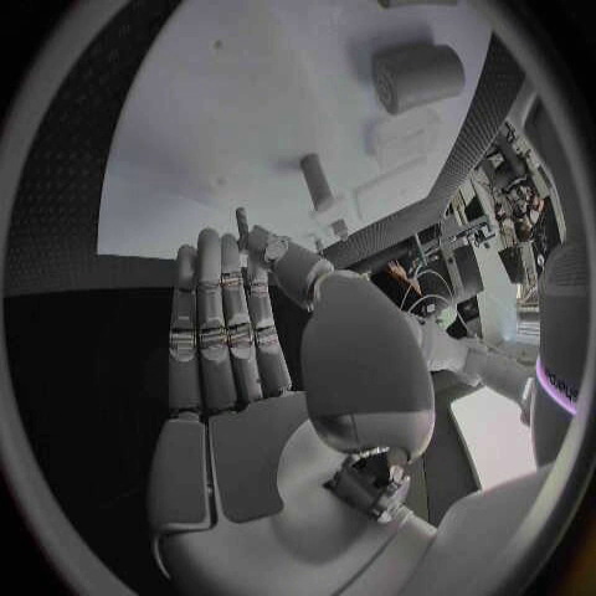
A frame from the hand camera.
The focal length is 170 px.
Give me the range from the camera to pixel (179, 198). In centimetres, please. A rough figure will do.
~11 cm
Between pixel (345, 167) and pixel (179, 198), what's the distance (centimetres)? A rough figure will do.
~16 cm
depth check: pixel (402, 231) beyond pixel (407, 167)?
yes
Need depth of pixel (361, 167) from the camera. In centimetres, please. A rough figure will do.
~16 cm
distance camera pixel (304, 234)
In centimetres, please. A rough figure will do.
~28 cm
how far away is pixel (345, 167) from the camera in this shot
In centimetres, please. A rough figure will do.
~15 cm
